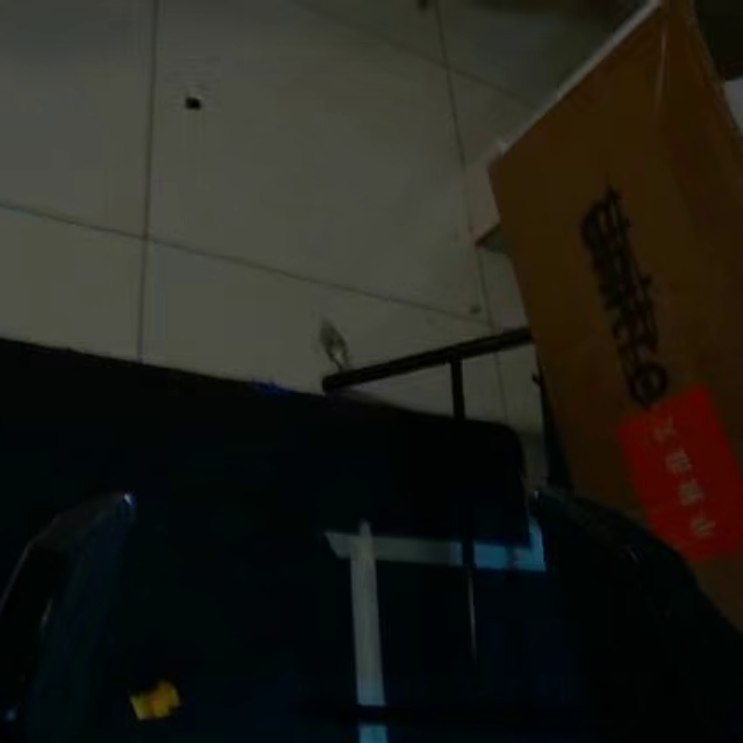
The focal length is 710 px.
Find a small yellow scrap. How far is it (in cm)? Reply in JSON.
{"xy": [158, 701], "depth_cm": 71.7}
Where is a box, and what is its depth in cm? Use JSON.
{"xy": [684, 349], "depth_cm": 43.0}
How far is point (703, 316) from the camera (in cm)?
41.9
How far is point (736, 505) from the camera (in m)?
0.402
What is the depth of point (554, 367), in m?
0.524
